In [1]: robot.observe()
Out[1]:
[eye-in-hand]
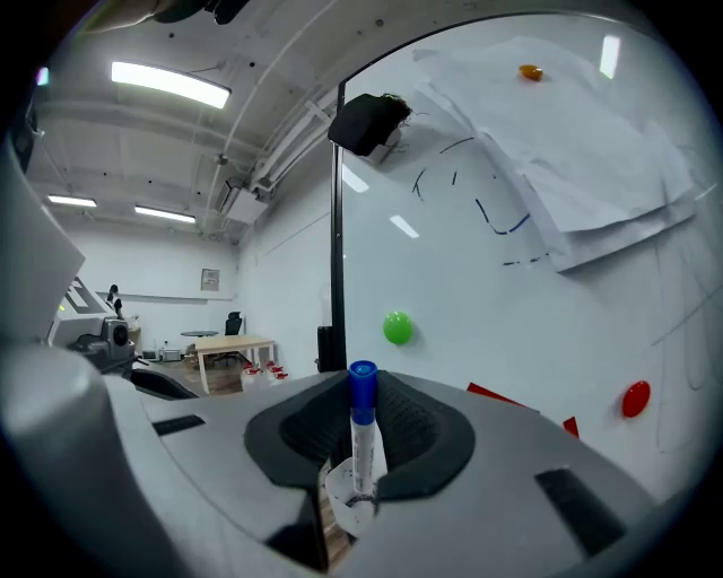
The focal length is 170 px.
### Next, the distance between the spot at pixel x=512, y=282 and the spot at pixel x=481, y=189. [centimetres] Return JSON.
{"result_cm": 8.1}

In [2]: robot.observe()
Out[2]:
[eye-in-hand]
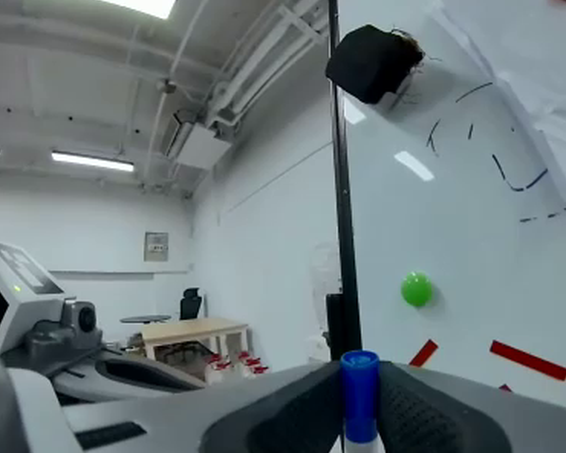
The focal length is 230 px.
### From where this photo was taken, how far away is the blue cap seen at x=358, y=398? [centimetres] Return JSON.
{"result_cm": 8.7}

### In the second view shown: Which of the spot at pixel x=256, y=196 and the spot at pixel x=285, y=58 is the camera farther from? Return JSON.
{"result": "spot at pixel x=256, y=196"}

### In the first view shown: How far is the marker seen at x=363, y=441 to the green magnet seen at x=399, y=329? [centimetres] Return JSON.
{"result_cm": 9.6}

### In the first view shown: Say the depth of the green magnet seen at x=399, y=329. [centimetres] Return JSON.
{"result_cm": 14.4}

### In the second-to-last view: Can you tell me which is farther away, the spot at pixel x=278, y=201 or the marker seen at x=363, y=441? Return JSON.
{"result": "spot at pixel x=278, y=201"}

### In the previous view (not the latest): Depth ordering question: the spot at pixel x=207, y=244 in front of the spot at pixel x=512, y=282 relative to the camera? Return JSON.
{"result": false}

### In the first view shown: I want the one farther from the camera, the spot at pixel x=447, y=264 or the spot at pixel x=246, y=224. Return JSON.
{"result": "spot at pixel x=246, y=224"}

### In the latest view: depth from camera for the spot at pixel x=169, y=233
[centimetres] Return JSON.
{"result_cm": 460.9}

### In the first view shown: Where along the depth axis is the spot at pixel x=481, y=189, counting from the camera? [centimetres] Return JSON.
{"result_cm": 11.5}

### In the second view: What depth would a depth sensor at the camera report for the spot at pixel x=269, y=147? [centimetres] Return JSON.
{"result_cm": 242.6}

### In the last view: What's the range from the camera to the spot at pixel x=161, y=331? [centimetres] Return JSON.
{"result_cm": 229.7}

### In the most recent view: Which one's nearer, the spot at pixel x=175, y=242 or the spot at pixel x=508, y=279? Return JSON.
{"result": "spot at pixel x=508, y=279"}

